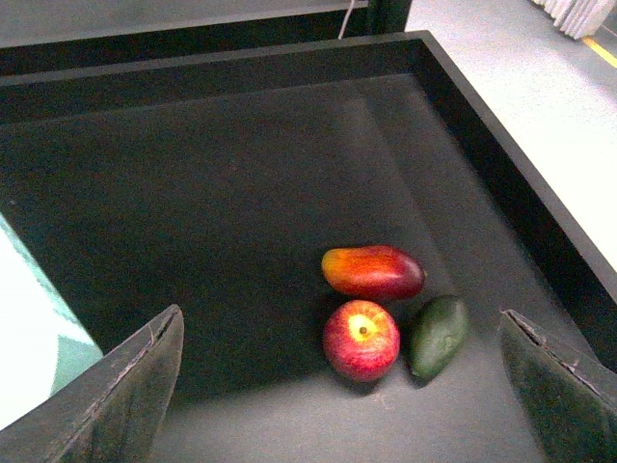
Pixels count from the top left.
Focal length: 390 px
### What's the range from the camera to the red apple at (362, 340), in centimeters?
about 38.7 centimeters

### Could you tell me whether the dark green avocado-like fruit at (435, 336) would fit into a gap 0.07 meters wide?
yep

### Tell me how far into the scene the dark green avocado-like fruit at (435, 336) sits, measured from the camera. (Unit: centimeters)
about 40.6 centimeters

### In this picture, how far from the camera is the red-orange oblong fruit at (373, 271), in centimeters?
about 45.3 centimeters

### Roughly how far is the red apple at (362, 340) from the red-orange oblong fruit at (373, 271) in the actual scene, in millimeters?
about 94 millimeters

